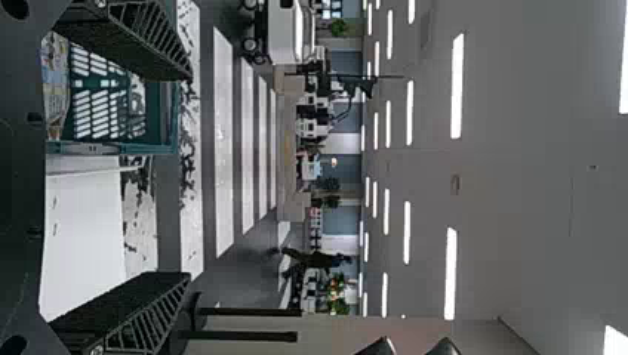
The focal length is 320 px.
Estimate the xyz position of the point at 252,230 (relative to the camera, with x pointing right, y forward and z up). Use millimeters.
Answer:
(-876, 4570, -771)

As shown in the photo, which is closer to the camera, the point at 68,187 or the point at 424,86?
the point at 68,187

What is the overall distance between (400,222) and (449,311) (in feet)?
9.919

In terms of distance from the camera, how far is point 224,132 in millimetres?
3365

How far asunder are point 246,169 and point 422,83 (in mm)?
3381

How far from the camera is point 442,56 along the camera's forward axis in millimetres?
4575

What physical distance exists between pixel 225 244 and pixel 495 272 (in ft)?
8.835

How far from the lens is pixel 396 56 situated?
24.805 ft

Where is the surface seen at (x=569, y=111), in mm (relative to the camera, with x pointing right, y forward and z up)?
(1676, 2088, 423)

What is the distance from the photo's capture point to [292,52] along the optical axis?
4.039 m

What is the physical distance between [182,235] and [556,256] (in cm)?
268.8

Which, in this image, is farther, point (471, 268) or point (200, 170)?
point (471, 268)

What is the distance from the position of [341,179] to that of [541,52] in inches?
413.98

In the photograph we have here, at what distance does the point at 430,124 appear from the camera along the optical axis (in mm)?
5056

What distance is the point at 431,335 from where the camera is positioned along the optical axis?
266.5cm

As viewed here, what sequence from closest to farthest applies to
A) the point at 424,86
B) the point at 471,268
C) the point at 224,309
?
the point at 224,309 < the point at 471,268 < the point at 424,86

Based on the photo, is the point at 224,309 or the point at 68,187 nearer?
the point at 68,187

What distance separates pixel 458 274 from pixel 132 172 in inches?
144.28

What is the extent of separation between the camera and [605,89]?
181.8 centimetres

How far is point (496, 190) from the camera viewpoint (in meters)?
3.012

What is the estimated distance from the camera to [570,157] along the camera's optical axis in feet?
6.801

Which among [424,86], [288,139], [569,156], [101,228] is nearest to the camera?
[101,228]

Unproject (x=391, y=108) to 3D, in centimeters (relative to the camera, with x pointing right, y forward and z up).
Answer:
(193.6, 802.1, 168.4)
